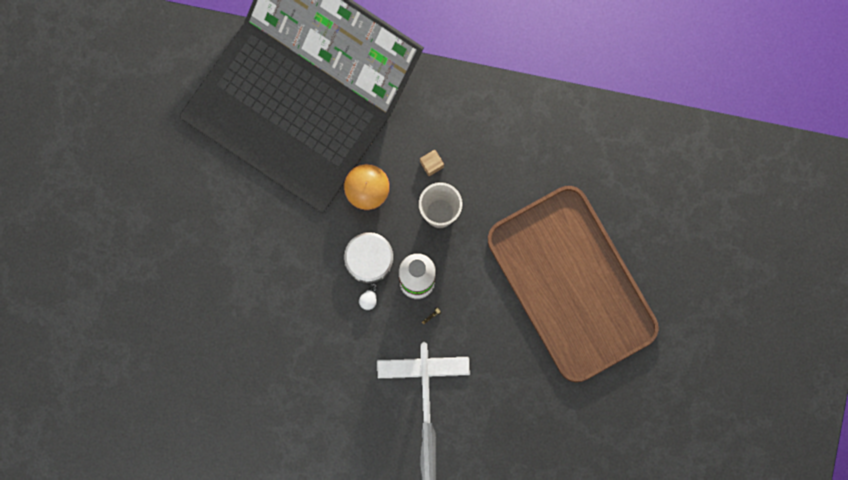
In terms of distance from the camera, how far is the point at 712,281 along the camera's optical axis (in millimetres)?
4551

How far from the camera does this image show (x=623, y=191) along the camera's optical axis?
4.575m

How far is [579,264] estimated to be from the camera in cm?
455.2

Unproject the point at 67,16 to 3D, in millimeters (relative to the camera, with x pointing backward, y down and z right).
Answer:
(-4619, -400, -638)

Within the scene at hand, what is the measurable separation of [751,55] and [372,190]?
1336 millimetres

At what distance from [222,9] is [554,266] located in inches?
51.60

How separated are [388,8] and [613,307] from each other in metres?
1.248

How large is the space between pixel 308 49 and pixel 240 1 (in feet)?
3.315

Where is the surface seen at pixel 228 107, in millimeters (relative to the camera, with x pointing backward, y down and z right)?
(-4583, -235, -347)

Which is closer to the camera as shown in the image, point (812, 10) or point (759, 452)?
point (759, 452)

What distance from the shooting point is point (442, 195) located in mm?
4538

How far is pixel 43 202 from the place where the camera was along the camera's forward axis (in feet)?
14.987

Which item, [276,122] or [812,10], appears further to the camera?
[812,10]

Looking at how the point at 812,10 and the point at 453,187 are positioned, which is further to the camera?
the point at 812,10

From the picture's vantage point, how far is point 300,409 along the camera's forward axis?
4514 millimetres

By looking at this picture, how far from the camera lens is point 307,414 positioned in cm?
451.3

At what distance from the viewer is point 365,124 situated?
457.8 centimetres
